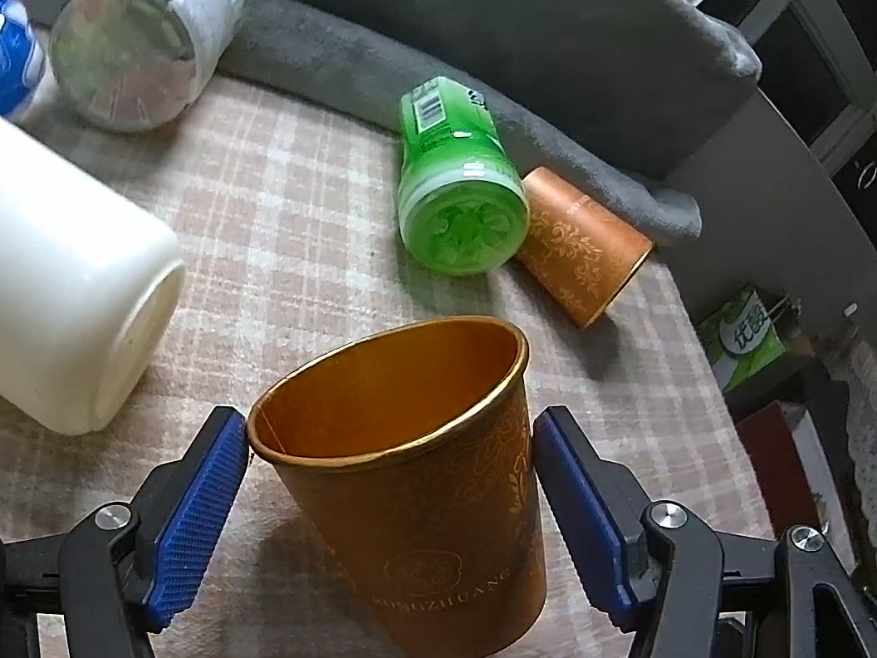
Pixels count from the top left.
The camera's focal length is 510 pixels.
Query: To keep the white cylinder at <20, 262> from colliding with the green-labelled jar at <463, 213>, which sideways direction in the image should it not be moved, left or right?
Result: Right.
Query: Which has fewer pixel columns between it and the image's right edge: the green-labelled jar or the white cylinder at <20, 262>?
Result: The green-labelled jar.
